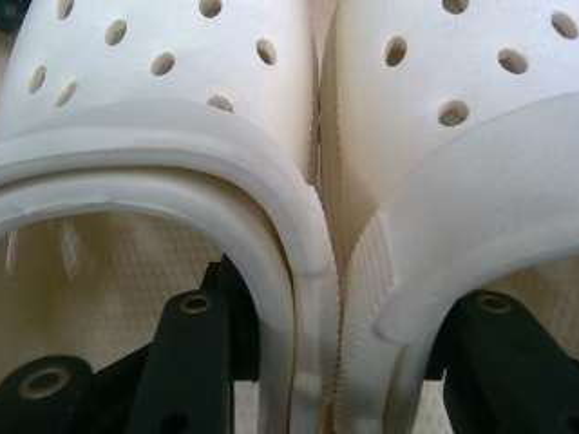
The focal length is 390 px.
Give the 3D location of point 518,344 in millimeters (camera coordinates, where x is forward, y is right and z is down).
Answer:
(62, 36, 20)

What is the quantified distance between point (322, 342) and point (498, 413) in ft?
0.10

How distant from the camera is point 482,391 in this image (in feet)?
0.19

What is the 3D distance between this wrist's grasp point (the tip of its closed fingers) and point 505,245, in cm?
6.1

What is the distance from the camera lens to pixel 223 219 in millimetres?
64

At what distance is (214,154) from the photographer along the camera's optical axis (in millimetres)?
62

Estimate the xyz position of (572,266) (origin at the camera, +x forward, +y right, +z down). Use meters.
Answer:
(0.142, 0.102, 0.018)

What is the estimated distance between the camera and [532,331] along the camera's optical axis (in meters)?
0.07

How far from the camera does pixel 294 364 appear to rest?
76mm

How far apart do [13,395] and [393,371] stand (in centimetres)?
5.8

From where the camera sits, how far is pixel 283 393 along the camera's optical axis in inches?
3.02

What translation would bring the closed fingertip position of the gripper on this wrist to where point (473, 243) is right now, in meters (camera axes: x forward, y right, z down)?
(-0.055, 0.019, -0.003)

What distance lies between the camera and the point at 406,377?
0.230 ft

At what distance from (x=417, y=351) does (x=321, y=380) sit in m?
0.02

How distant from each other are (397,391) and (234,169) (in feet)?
0.16

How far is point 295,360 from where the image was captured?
0.247 ft

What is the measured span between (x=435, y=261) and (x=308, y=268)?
2.1 cm

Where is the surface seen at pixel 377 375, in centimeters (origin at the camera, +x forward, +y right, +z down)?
(6.9, 1.5, 2.8)

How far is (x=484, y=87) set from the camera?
0.08m

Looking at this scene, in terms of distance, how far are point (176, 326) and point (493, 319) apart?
5.4cm

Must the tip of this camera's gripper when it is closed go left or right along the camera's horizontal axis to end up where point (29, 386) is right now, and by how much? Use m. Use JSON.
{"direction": "left", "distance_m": 0.044}
